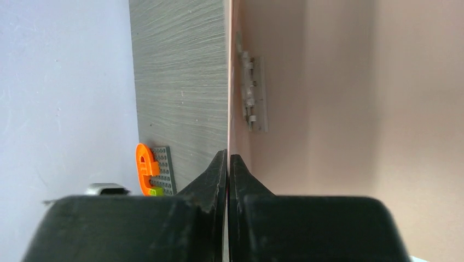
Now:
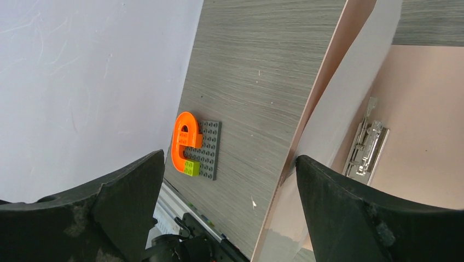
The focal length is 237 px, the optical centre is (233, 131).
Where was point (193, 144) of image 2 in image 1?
[151, 173]
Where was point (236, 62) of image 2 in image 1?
[164, 87]
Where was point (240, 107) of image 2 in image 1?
[177, 129]
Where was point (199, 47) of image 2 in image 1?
[138, 78]
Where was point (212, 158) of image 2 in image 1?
[169, 182]
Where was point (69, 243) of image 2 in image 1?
on the gripper
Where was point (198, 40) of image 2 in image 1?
[136, 72]
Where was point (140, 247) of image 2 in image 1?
on the gripper
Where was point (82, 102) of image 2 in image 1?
[44, 160]
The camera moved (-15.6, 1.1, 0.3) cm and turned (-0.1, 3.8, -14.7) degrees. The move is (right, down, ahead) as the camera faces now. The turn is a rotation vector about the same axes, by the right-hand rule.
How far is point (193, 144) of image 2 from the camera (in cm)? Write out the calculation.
Same point in image 1: (151, 173)
Lens distortion: small
Corrected for the turn = (151, 173) rotated by (0.1, -3.8, 14.7) degrees = (125, 149)
Parallax in x = 125 − 193 = -68 px
Pixels from centre = 125 − 233 = -108 px
Depth = (focal length × move right − pixels from centre × move ahead) ÷ parallax = (237 × (-15.6) − (-108) × 0.3) ÷ (-68) = (-3697.2 − (-32.4)) ÷ (-68) = -3664.8 ÷ (-68) = 53.9 cm
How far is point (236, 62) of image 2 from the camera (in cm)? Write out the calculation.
Same point in image 1: (164, 87)
Lens distortion: small
Corrected for the turn = (164, 87) rotated by (0.1, -3.8, 14.7) degrees = (161, 67)
Parallax in x = 161 − 236 = -75 px
Pixels from centre = 161 − 233 = -72 px
Depth = (focal length × move right − pixels from centre × move ahead) ÷ parallax = (237 × (-15.6) − (-72) × 0.3) ÷ (-75) = (-3697.2 − (-21.6)) ÷ (-75) = -3675.6 ÷ (-75) = 49.0 cm
